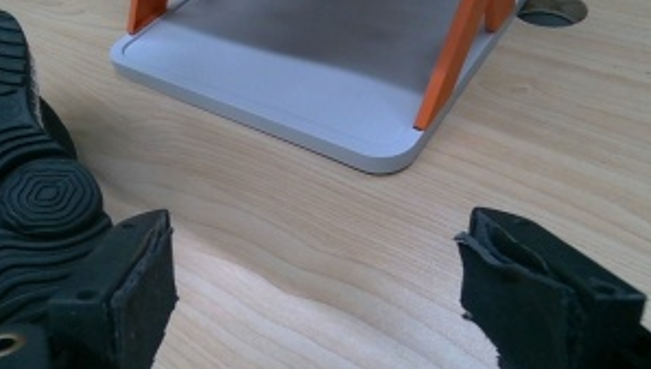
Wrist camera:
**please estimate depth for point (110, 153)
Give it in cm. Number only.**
28.9

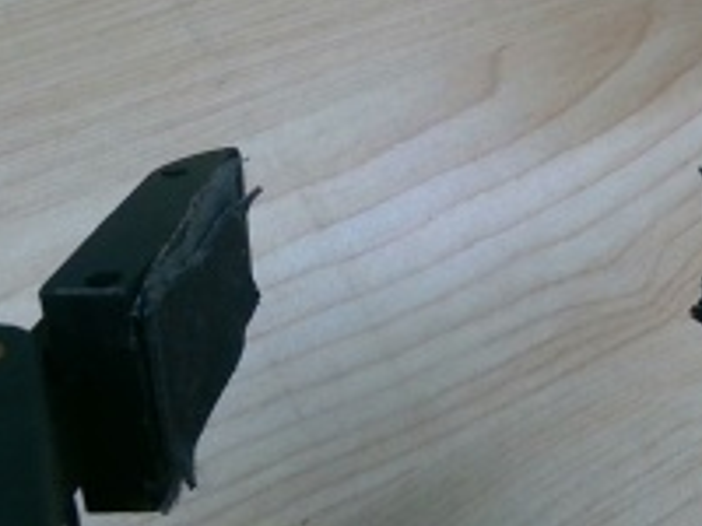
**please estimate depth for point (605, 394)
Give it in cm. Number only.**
15.5

